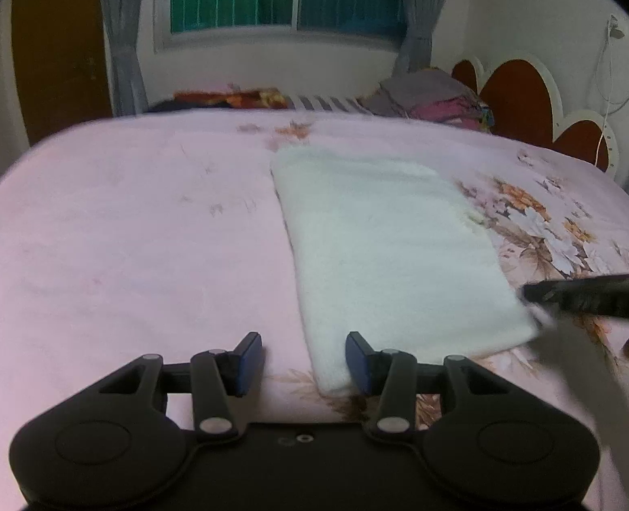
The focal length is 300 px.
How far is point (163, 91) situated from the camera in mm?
1490

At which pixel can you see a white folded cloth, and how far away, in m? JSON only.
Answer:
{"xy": [389, 252], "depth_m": 0.214}

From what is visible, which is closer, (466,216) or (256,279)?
(256,279)

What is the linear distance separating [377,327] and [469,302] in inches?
2.94

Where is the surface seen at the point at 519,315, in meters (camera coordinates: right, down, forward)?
(0.156, 0.044, 0.187)

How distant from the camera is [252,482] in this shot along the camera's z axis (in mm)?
43

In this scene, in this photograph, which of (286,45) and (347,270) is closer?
(347,270)

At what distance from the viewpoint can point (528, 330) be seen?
0.177m

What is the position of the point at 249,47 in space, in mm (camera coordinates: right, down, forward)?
(-384, -1272, 1475)

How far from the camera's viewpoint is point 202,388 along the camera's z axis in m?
0.076

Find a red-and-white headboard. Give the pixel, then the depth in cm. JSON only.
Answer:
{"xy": [527, 99], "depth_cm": 111.9}

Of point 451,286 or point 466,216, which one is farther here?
point 466,216

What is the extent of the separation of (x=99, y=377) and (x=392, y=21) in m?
2.232

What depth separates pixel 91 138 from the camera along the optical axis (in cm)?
40.0

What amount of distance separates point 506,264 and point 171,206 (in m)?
0.342

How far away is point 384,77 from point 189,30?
1297mm

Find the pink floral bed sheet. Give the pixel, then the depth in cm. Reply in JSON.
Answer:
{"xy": [130, 245], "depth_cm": 23.0}

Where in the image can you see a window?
(288, 14)

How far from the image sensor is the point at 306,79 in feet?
5.481

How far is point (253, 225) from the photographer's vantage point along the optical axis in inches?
10.40

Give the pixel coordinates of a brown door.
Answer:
(57, 59)

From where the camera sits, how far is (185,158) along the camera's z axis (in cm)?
34.8
